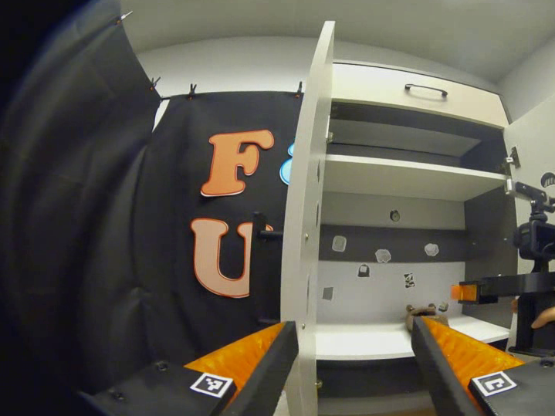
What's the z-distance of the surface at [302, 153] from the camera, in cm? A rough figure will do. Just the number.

21

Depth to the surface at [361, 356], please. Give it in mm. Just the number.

397

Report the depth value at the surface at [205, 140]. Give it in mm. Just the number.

1040

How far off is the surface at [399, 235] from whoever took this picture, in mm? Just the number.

682

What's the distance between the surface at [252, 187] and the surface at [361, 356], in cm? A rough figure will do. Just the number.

75

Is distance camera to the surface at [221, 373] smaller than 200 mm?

Yes.

